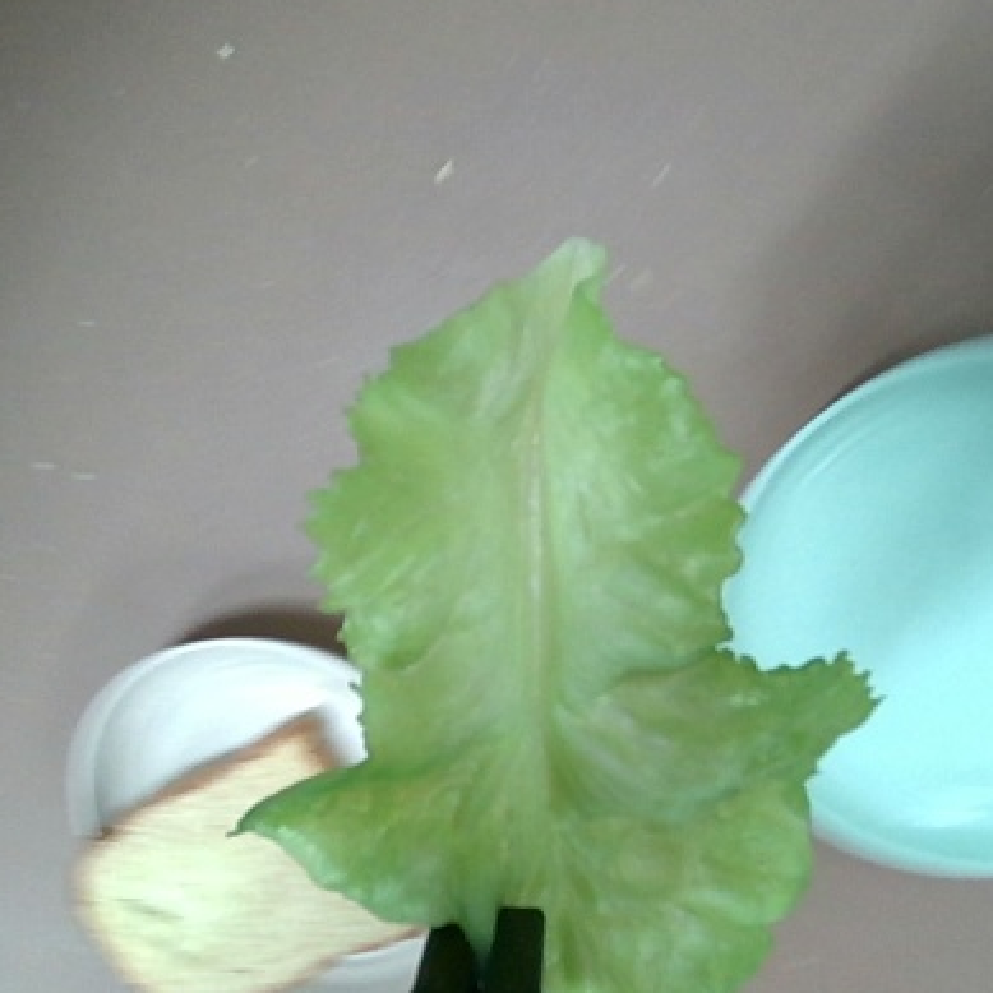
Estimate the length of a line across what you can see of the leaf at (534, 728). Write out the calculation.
Real size ≈ 9.0 cm
Edge pixels: (430, 922), (704, 414)
Size in pixels = √((704 − 430)² + (922 − 414)²) = 577 px
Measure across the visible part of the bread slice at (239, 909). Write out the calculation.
Real size ≈ 11.2 cm
Edge pixels: (181, 782), (276, 991)
Size in pixels = √((276 − 181)² + (991 − 782)²) = 230 px
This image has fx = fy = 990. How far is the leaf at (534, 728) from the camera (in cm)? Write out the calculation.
Distance = focal length × real size / size in pixels = 990 × 9.0 / 577 = 15.4 cm
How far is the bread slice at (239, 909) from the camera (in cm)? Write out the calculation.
Distance = focal length × real size / size in pixels = 990 × 11.2 / 230 = 48.2 cm
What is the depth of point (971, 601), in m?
0.361
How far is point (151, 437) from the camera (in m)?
0.412
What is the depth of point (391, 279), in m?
0.367
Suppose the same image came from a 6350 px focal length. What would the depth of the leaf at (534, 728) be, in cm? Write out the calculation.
Distance = focal length × real size / size in pixels = 6350 × 9.0 / 577 = 99.0 cm
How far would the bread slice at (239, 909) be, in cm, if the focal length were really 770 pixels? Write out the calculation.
Distance = focal length × real size / size in pixels = 770 × 11.2 / 230 = 37.5 cm
